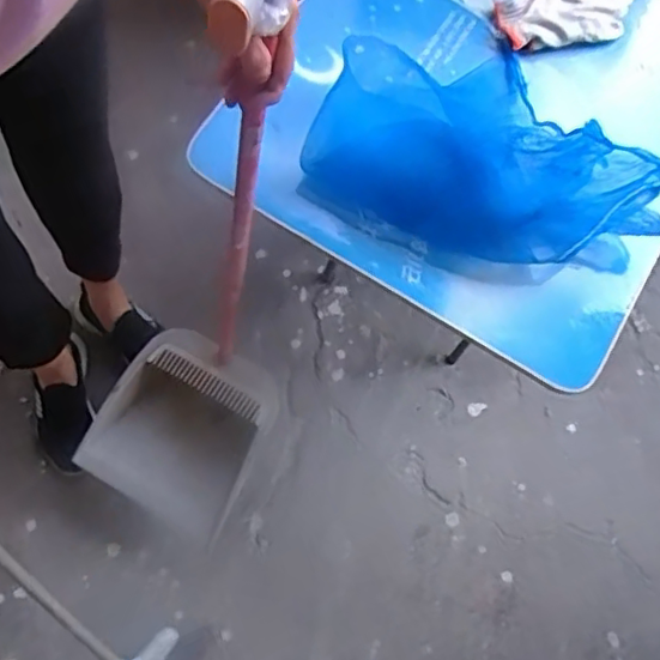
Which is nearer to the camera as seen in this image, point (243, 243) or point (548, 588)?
point (243, 243)

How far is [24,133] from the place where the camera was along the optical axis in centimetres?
86.7

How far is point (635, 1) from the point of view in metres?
1.023

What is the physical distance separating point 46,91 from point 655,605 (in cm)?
124.6

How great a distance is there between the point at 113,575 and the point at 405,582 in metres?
0.493

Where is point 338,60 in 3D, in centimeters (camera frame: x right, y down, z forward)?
(1.0, -35.8, 95.4)

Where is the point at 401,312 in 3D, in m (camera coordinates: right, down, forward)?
(0.138, -0.035, 1.406)

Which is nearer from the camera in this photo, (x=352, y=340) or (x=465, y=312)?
(x=465, y=312)

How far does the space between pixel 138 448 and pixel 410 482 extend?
0.484 m

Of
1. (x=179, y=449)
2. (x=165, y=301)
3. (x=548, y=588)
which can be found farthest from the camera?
(x=165, y=301)

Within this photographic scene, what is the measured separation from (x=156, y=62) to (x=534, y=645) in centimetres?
131.0

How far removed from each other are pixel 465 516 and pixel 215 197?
77.7cm

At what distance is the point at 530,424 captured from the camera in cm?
136.0

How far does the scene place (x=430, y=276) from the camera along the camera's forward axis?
87.7 centimetres

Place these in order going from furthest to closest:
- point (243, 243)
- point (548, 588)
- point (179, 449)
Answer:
point (548, 588), point (179, 449), point (243, 243)

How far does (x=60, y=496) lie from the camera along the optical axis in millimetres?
1219

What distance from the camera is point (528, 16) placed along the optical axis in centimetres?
98.1

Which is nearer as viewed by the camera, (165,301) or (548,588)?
(548,588)

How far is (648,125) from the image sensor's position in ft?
3.166

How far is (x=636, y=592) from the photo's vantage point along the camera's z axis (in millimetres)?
1279

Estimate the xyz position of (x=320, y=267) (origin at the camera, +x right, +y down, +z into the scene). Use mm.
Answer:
(-20, -121, 1402)

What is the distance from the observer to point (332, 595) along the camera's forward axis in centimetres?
123.7

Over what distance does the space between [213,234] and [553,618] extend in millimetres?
934
